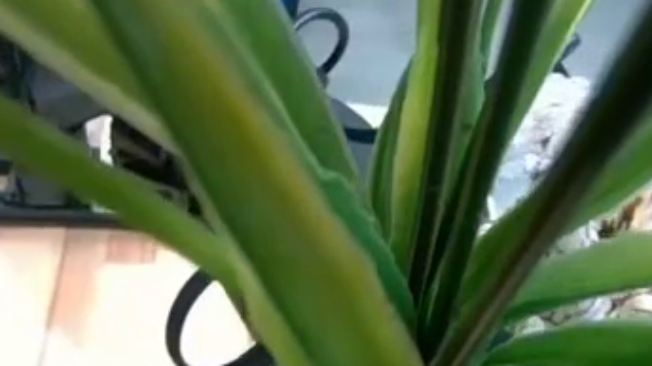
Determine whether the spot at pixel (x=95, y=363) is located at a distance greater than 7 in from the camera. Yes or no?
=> Yes.
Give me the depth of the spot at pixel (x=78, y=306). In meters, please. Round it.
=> About 0.46 m.
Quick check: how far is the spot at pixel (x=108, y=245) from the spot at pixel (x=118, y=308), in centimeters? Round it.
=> About 6 cm.
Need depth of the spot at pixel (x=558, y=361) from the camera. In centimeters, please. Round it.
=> About 7 cm.
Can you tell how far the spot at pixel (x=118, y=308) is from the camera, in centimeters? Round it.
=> About 47 cm.
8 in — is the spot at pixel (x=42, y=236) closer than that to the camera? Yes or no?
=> No.
